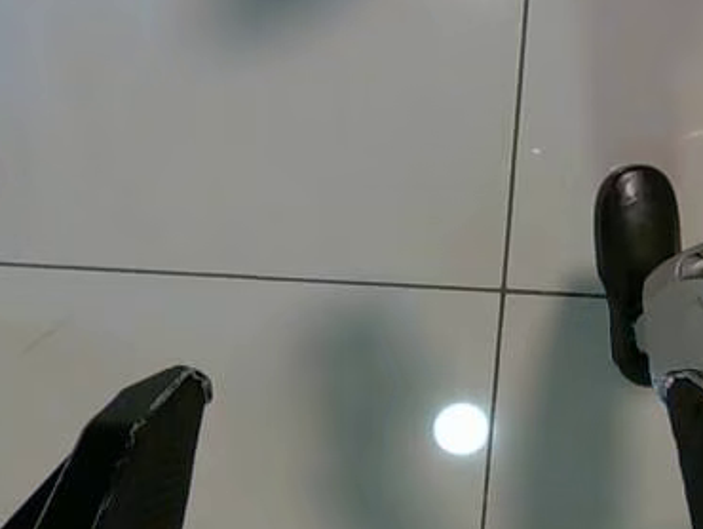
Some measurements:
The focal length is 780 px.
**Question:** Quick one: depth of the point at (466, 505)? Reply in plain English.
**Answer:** The point at (466, 505) sits about 28.6 inches away.

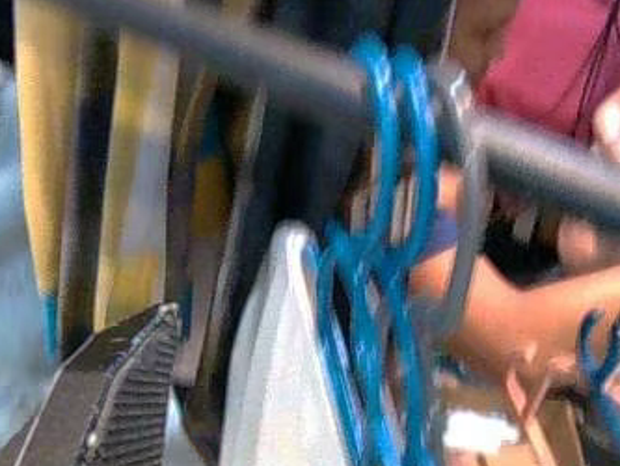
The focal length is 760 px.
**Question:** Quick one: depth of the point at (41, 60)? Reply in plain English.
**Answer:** The point at (41, 60) sits about 14.0 inches away.

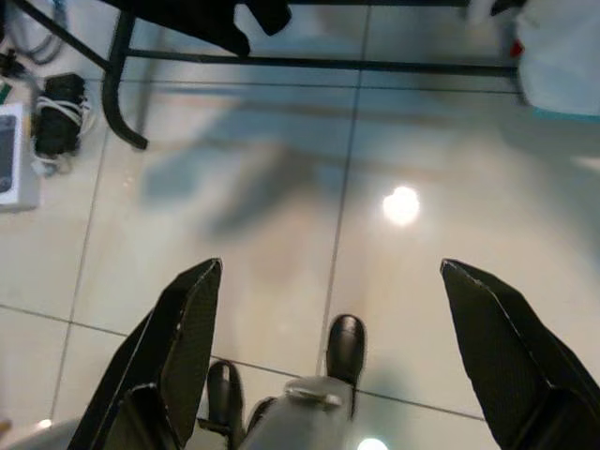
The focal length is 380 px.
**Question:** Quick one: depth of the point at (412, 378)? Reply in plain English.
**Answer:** The point at (412, 378) sits about 26.3 inches away.

